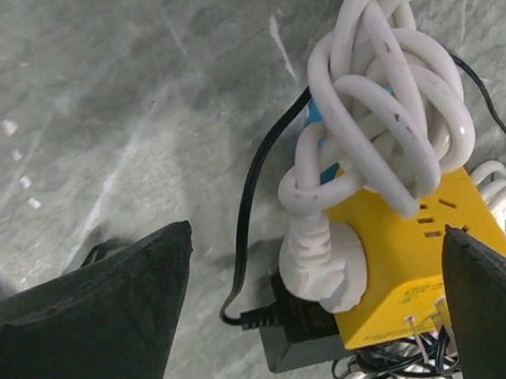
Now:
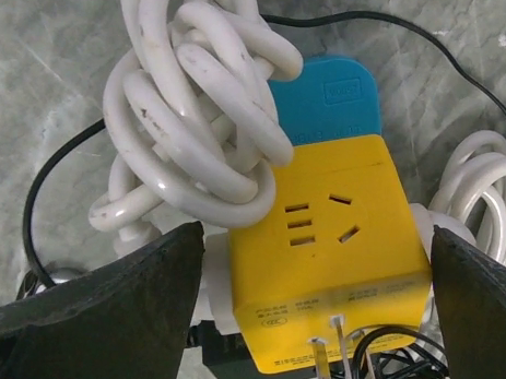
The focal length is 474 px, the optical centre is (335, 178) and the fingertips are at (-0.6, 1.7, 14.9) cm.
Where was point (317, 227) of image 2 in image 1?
[438, 224]
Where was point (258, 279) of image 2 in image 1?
[411, 262]
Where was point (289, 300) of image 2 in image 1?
[432, 282]
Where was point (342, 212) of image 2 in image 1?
[452, 214]
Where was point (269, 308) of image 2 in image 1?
[418, 287]
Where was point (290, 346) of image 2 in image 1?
[391, 323]
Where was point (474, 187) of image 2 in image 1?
[500, 204]
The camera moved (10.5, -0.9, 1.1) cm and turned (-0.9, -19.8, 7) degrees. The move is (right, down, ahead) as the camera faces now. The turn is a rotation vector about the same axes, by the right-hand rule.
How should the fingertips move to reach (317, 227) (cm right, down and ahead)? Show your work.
Same point in image 1: (438, 224)
Lens distortion: small
Without the rotation = (438, 224) rotated by (0.9, 19.8, -7) degrees = (637, 197)
Parallax in x = 637 − 317 = 320 px
Pixels from centre = 637 − 335 = 302 px
Depth = (focal length × move right − pixels from centre × move ahead) ÷ parallax = (474 × 10.5 − 302 × 1.1) ÷ 320 = (4977 − 332.2) ÷ 320 = 4644.8 ÷ 320 = 14.5 cm
Right of the camera = (x − centre x) × depth ÷ focal length = (317 − 335) × 14.5 ÷ 474 = -0.6 cm
Down from the camera = (y − centre y) × depth ÷ focal length = (227 − 178) × 14.5 ÷ 474 = 1.5 cm
From the fingertips = (right, down, depth) − fingertips = (-0.6, 1.5, 14.5) − (-0.6, 1.7, 14.9) = (0.0, -0.2, -0.4) cm
Between the fingers? yes
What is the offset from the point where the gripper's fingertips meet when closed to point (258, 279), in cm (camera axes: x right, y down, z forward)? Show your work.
Same point in image 1: (411, 262)
Lens distortion: small
Without the rotation = (411, 262) rotated by (0.9, 19.8, -7) degrees = (607, 243)
Parallax in x = 607 − 258 = 349 px
Pixels from centre = 607 − 335 = 272 px
Depth = (focal length × move right − pixels from centre × move ahead) ÷ parallax = (474 × 10.5 − 272 × 1.1) ÷ 349 = (4977 − 299.2) ÷ 349 = 4677.8 ÷ 349 = 13.4 cm
Right of the camera = (x − centre x) × depth ÷ focal length = (258 − 335) × 13.4 ÷ 474 = -2.2 cm
Down from the camera = (y − centre y) × depth ÷ focal length = (279 − 178) × 13.4 ÷ 474 = 2.9 cm
From the fingertips = (right, down, depth) − fingertips = (-2.2, 2.9, 13.4) − (-0.6, 1.7, 14.9) = (-1.6, 1.2, -1.5) cm
Between the fingers? yes
